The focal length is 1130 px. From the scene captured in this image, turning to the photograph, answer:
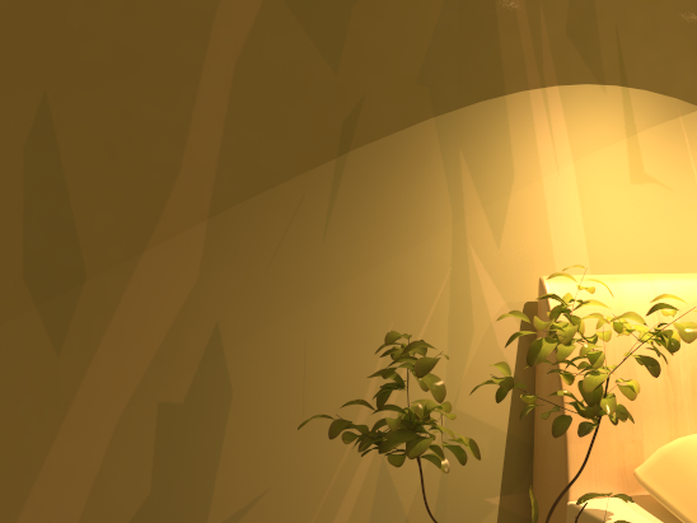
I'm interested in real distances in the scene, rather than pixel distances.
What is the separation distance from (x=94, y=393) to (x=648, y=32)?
1.61 meters

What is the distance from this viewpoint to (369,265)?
104 inches

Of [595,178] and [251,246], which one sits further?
[595,178]

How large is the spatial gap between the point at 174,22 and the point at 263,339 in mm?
726

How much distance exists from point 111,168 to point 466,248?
0.86m

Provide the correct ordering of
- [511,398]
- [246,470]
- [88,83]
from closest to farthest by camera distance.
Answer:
[88,83]
[246,470]
[511,398]

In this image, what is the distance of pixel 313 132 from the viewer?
8.41 feet

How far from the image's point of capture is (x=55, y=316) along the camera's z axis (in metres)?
2.40

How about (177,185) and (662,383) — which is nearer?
(177,185)

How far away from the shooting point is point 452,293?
2711 millimetres

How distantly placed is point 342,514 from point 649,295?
0.93 metres

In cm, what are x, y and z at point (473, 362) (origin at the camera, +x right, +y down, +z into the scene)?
(30, 24, 274)

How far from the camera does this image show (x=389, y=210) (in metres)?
2.64

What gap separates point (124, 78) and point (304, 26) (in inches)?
16.7

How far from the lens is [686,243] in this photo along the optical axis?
2.92 m

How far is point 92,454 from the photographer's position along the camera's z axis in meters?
2.45

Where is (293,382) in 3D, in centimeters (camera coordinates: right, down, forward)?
(-13, 28, 259)

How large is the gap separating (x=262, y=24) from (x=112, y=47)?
1.10 ft

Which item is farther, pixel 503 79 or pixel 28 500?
pixel 503 79

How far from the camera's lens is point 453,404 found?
108 inches

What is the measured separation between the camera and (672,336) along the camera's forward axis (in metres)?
2.30

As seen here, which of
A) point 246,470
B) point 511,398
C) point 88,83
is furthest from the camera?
point 511,398

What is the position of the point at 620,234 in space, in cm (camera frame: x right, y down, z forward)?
(69, -7, 286)
